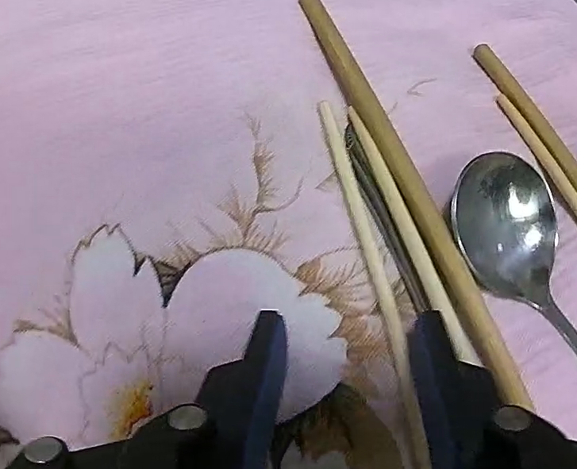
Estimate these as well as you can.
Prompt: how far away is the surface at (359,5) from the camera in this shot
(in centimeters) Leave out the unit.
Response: 20.6

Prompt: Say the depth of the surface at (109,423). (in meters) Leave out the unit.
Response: 0.109

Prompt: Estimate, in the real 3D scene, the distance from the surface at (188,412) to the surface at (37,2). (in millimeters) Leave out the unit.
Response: 205

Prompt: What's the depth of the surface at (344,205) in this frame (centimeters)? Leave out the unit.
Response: 14.8

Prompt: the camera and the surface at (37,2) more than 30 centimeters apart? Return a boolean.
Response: false

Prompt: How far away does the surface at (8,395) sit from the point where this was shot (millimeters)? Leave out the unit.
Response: 111

